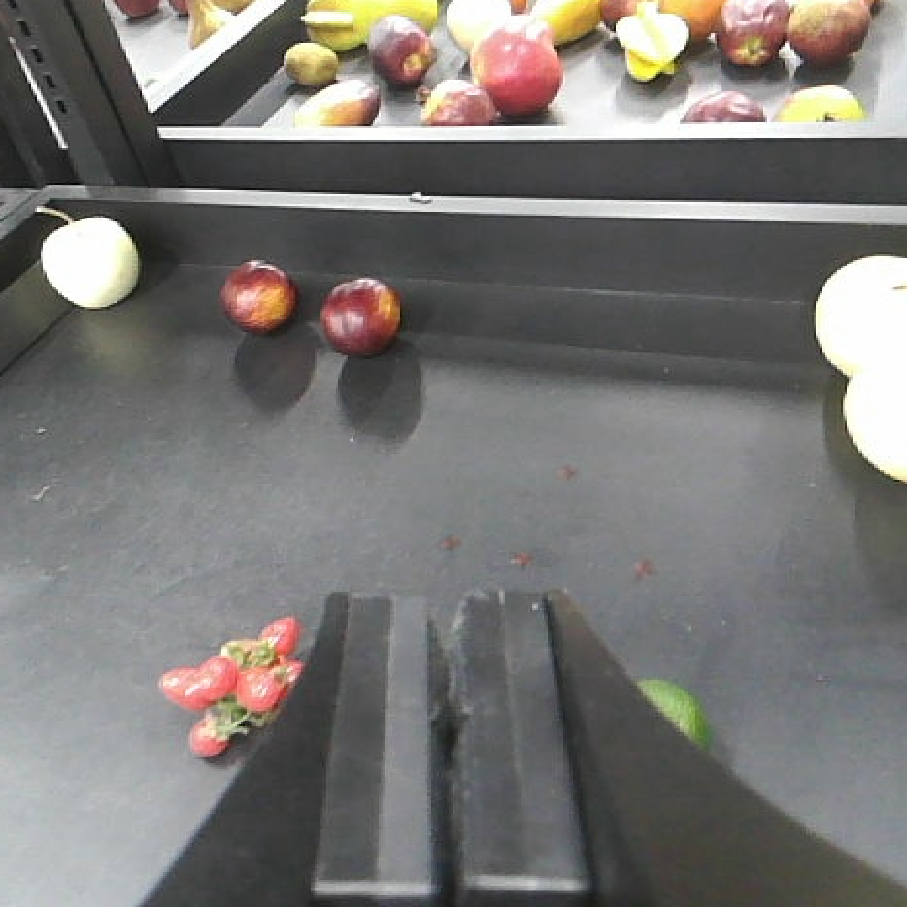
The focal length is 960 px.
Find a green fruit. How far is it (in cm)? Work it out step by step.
Location: (311, 63)
Endpoints: (284, 65), (338, 65)
Size in the image = 338 - 284 = 54 px
Actual size ≈ 6.9 cm
Distance = focal length · actual size / size in the image = 960 · 6.9 / 54 = 122.7 cm
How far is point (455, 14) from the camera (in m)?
1.144
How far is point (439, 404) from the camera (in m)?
0.721
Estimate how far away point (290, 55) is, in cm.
120.6
